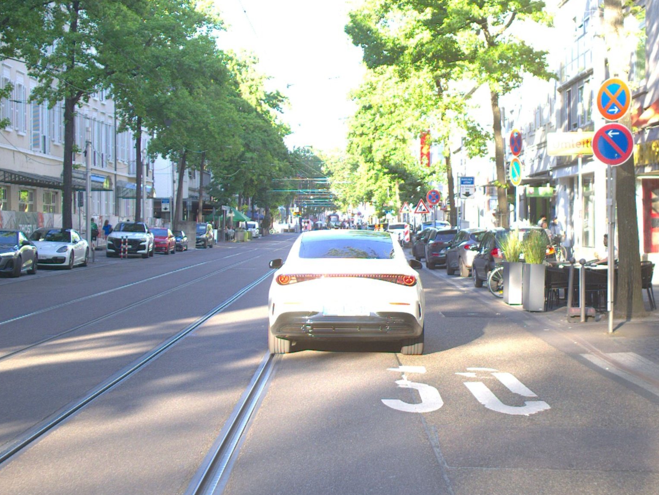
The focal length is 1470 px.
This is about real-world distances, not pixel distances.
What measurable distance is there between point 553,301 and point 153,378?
11986mm

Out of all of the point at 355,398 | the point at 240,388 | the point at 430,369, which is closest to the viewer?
the point at 355,398

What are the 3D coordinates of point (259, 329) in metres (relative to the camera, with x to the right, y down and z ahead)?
(-1.00, 1.17, 21.22)

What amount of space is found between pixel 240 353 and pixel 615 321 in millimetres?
6779

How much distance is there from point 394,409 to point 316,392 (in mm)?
1370

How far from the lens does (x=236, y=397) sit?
13.1m

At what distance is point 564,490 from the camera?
8499mm

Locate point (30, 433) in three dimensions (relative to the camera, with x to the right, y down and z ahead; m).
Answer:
(-2.21, 1.37, 10.91)

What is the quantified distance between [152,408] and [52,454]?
250cm

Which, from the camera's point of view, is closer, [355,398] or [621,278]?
[355,398]

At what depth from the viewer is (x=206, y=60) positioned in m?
56.2

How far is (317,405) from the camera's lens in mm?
12364

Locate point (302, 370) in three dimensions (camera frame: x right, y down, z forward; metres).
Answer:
(-0.28, 1.26, 15.23)

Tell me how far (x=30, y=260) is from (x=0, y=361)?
2768 centimetres

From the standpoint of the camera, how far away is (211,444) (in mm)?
10265

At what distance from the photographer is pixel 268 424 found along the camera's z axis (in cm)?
1140

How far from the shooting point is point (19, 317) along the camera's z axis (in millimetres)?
24222

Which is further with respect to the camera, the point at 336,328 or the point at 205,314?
the point at 205,314

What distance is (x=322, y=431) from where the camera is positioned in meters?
10.8

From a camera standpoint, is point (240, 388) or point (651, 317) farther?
point (651, 317)

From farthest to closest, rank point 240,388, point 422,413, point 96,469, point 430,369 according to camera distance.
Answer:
point 430,369
point 240,388
point 422,413
point 96,469

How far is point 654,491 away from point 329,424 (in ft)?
11.1

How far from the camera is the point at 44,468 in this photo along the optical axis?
937 centimetres
